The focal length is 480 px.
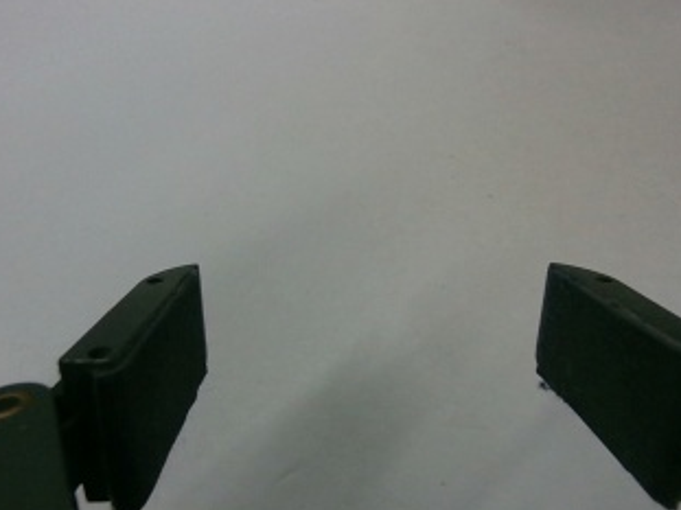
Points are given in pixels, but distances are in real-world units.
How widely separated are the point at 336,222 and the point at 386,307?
0.039m

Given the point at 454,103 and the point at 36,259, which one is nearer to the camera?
the point at 36,259

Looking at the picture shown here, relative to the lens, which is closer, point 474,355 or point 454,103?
point 474,355

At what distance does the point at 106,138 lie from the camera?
203mm

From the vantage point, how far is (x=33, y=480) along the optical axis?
4.9cm

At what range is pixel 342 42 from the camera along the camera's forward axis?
237mm

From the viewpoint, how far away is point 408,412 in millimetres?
136

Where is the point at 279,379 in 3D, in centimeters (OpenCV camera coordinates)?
(-1.8, 3.8, 14.2)

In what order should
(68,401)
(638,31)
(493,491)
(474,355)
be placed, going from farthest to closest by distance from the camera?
(638,31)
(474,355)
(493,491)
(68,401)

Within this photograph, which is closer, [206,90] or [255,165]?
[255,165]

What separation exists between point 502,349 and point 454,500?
46 mm

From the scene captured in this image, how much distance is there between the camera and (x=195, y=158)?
19.5cm

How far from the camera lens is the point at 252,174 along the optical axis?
189 millimetres

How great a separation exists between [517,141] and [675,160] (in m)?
0.061

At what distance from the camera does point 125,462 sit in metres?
0.067

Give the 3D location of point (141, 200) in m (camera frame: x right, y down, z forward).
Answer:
(-0.078, -0.021, 0.183)

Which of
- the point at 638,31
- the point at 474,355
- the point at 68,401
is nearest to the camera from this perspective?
the point at 68,401

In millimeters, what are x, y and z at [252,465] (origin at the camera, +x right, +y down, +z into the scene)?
(-24, 58, 129)

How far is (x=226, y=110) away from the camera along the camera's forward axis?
0.692 ft

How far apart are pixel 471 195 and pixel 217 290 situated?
3.92 inches

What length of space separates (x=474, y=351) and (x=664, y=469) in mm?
76

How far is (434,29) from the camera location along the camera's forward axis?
24.1cm

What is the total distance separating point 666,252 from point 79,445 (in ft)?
0.596
